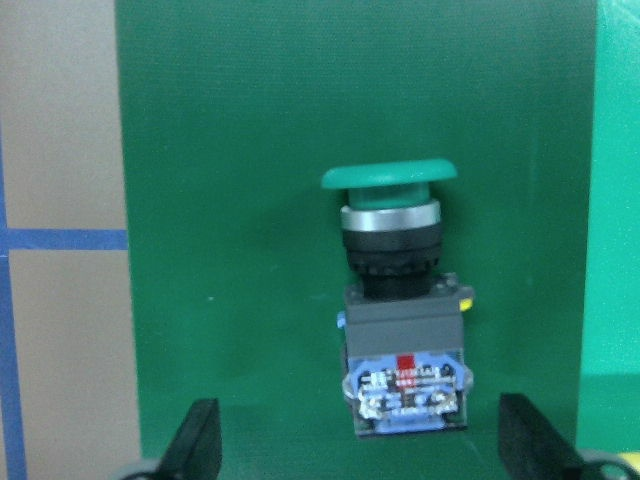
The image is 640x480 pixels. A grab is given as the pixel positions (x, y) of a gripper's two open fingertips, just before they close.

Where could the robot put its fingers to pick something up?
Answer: [[306, 300], [504, 280]]

